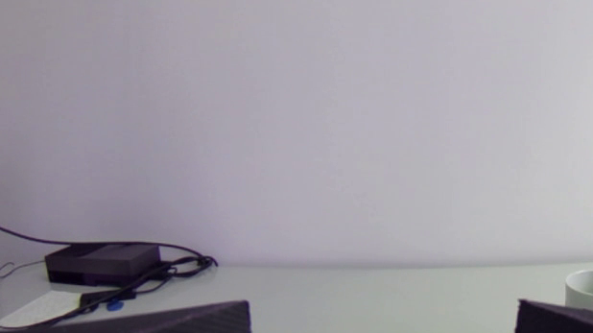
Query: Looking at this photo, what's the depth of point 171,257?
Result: 92.0 cm
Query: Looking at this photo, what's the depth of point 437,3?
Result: 72.1 cm
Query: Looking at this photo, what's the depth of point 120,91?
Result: 90.5 cm
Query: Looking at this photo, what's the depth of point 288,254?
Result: 85.2 cm
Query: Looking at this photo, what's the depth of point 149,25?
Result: 86.8 cm
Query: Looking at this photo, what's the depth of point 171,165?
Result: 89.5 cm
